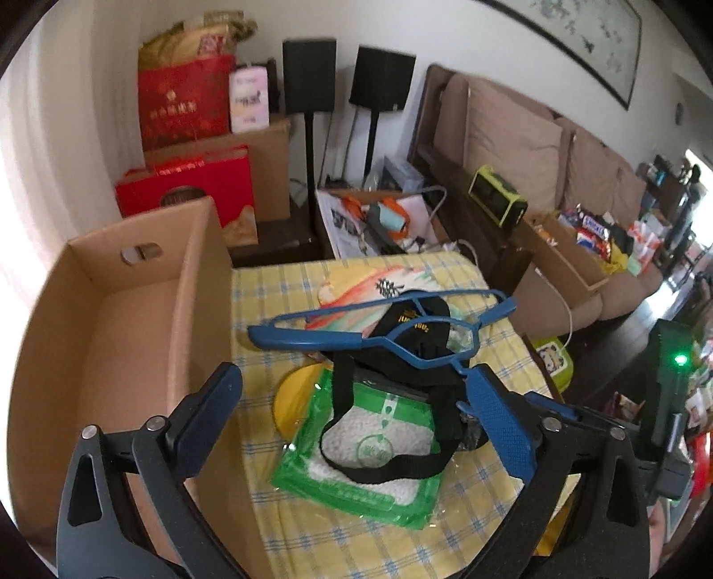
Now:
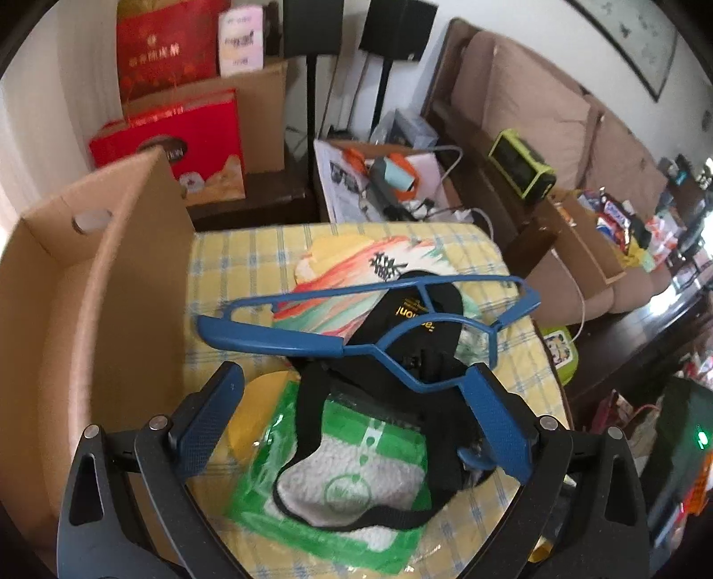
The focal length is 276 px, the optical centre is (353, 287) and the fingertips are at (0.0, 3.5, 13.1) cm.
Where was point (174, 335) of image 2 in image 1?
[226, 343]
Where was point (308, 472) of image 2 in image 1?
[343, 435]
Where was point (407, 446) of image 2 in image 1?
[418, 413]
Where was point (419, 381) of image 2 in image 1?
[421, 359]
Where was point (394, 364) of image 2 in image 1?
[401, 349]
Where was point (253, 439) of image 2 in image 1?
[295, 417]
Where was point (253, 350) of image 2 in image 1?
[296, 346]
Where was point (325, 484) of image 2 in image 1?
[357, 444]
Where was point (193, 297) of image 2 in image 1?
[237, 317]
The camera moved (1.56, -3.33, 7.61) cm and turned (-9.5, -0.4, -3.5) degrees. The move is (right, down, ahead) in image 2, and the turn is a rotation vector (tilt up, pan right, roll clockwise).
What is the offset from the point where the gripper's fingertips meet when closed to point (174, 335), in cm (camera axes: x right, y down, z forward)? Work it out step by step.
Match in image 1: (226, 343)
Lens distortion: too large to triangulate
Depth: about 18.8 cm
Right of the camera: about -14.6 cm
Down from the camera: about 3.9 cm
From the fingertips = (right, down, depth) - fingertips = (-14.6, 3.9, 18.8) - (0.0, 3.5, 13.1) = (-14.6, 0.4, 5.7) cm
Would closing now pinch that exact spot? no
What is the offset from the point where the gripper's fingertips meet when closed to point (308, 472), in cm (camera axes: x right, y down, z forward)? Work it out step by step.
Match in image 1: (343, 435)
Lens distortion: too large to triangulate
Depth: about 14.9 cm
Right of the camera: about -3.0 cm
Down from the camera: about 12.1 cm
From the fingertips = (right, down, depth) - fingertips = (-3.0, 12.1, 14.9) - (0.0, 3.5, 13.1) = (-3.0, 8.6, 1.8) cm
Would closing now pinch that exact spot? no
